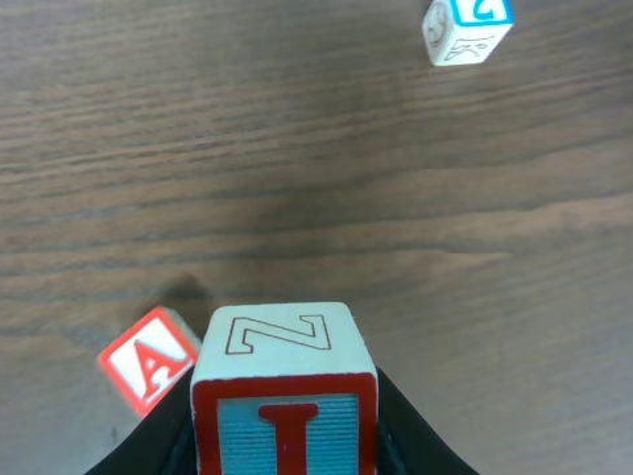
Say how much deeper the spot at (533,453) sits than the spot at (152,363). (Unit: mm) A rough figure will do. Say it as you would aloud.
Forty-three millimetres
Depth estimate for the spot at (114,314), please. (Unit: mm) A rough figure will do. Say it as you would aloud.
One hundred eighty-two millimetres
At what distance from the camera does the spot at (83,38) appear in mm? A rough figure will do. Say it as you would aloud.
Two hundred eleven millimetres
Which is farther from the spot the photo was taken from, the spot at (206,302) or the spot at (524,219)?
The spot at (524,219)
Does the spot at (400,355) fall at a range of less than 320 millimetres from the camera? Yes or no?
Yes
Estimate how far the spot at (114,314) lies from the spot at (152,363) in the physical scene. (Unit: mm) A rough figure will do. Say it as you would aloud.
Forty-four millimetres
The spot at (533,453) from the spot at (524,219), distance in mm? A rough figure will do. Say it as you would aloud.
One hundred eight millimetres
